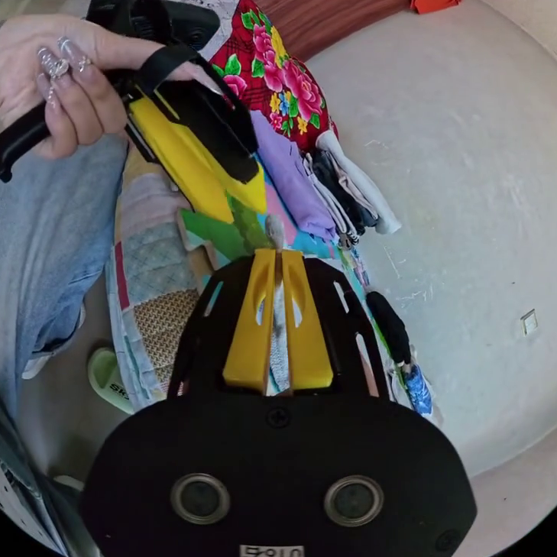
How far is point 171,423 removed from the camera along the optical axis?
0.046m

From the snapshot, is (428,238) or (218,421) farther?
(428,238)

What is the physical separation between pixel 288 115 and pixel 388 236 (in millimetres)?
852

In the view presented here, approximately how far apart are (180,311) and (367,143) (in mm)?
1417

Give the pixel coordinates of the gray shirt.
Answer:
(278,330)

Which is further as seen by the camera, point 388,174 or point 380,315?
point 388,174

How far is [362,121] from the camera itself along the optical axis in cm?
109.3

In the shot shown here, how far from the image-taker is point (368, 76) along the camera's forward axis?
0.992 metres

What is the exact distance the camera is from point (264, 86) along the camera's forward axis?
536 millimetres

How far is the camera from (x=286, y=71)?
2.155 ft

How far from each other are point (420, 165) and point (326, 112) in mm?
630

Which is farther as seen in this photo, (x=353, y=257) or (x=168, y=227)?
(x=353, y=257)

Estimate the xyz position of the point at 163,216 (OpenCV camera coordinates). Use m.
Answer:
(-0.144, -0.073, 0.235)

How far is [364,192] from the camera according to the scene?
0.772 meters

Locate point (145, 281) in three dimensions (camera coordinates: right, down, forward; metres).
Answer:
(-0.153, 0.007, 0.221)

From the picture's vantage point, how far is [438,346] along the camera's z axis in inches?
41.44

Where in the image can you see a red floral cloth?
[276,78]

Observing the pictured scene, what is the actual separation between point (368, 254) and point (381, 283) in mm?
195

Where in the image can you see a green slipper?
(109, 380)

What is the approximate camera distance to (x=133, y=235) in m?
0.234
